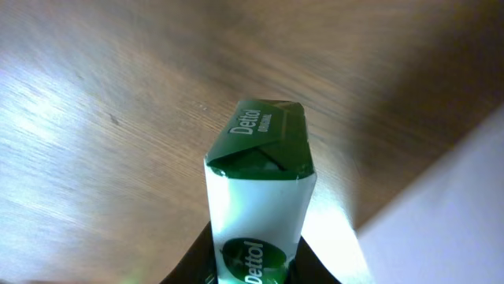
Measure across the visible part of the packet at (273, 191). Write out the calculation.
Actual span ≈ 2.5 cm
Endpoints: (207, 191), (313, 191)
Span in the image = 313 − 207 = 106 px
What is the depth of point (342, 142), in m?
0.17
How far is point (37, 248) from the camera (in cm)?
23.6
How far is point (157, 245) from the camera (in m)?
0.23
